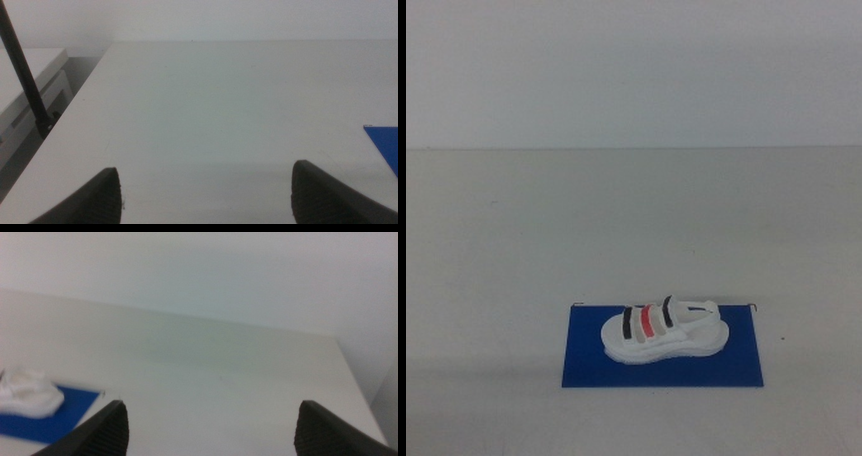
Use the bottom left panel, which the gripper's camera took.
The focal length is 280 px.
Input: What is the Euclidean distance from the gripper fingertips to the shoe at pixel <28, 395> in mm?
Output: 328
